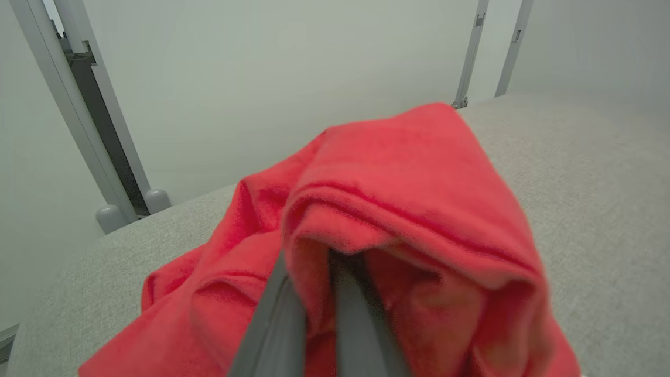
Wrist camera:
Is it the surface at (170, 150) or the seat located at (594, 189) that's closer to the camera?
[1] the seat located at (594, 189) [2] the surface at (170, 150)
[1] the seat located at (594, 189)
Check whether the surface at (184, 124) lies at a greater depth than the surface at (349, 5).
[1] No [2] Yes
[1] No
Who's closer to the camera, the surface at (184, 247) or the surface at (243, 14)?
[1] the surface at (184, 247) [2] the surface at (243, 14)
[1] the surface at (184, 247)
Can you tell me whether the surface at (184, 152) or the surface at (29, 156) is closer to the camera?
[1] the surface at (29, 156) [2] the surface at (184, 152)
[1] the surface at (29, 156)
